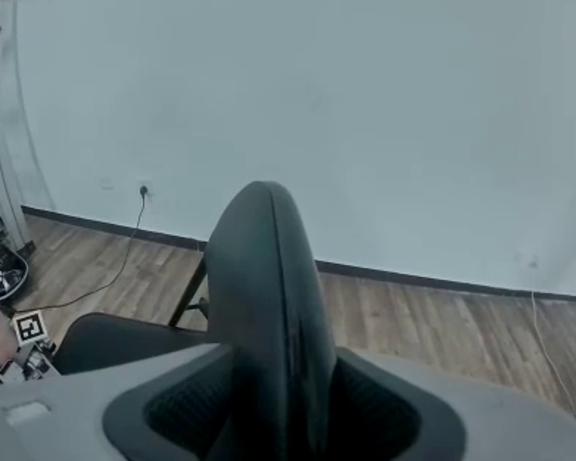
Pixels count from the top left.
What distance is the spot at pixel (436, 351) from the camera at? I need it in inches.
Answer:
36.5 in
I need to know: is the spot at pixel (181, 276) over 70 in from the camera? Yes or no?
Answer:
no
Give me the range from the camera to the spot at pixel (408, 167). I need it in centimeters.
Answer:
86.0 cm
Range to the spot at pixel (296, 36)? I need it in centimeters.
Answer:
62.0 cm
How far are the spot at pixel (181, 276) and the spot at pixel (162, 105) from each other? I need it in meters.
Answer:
0.813 m
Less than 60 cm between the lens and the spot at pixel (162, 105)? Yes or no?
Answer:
no
